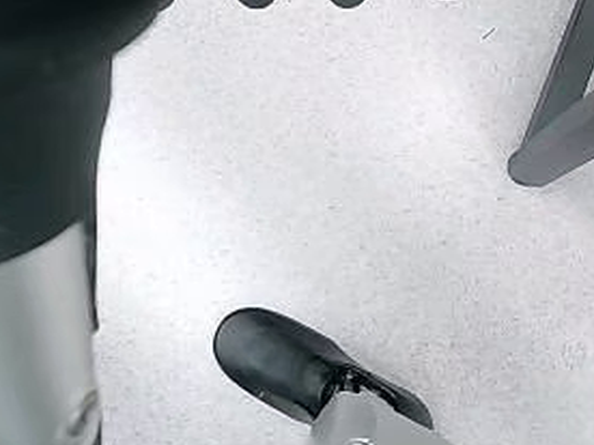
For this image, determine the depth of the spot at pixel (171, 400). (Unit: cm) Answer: Depth: 55.2 centimetres.
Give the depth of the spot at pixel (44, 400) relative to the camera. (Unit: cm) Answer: 7.8 centimetres.
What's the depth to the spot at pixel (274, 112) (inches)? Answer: About 23.9 inches.
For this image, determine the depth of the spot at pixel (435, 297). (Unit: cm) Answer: That's 59.1 centimetres.
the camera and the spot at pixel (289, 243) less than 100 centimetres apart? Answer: yes
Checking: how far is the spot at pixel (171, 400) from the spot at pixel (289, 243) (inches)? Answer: 6.3 inches or so.
